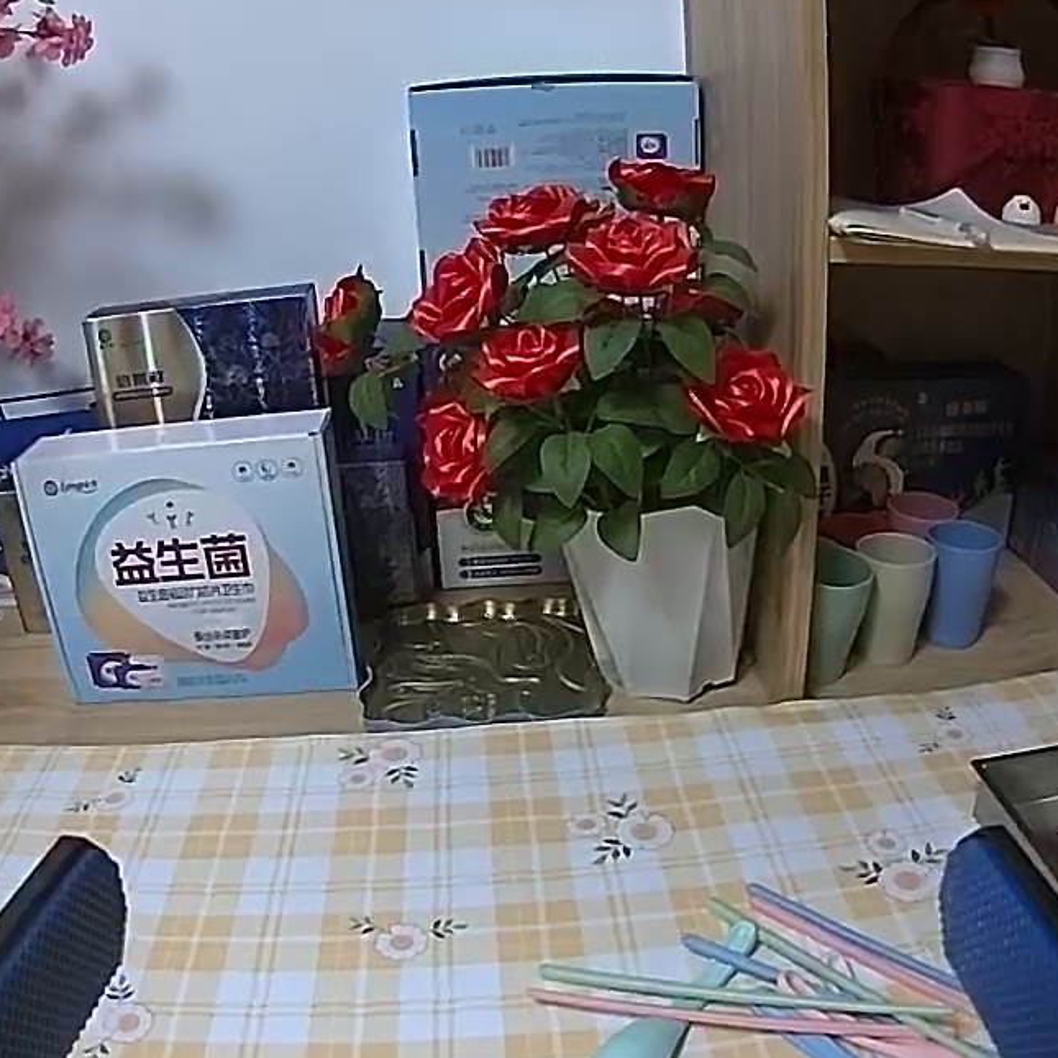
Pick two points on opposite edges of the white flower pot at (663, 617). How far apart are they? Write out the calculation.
Actual size ≈ 13.5 cm
Opposite edges: (576, 589), (744, 613)
Apparent size = √((744 - 576)² + (613 - 589)²) = 170 px
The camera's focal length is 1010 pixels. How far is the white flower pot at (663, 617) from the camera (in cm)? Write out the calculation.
Distance = focal length × actual size / apparent size = 1010 × 13.5 / 170 = 80.2 cm
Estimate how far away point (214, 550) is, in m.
0.81
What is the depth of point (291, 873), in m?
0.61
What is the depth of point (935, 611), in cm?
86.3
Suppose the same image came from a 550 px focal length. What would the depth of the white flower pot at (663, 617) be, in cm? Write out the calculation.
Distance = focal length × actual size / apparent size = 550 × 13.5 / 170 = 43.7 cm
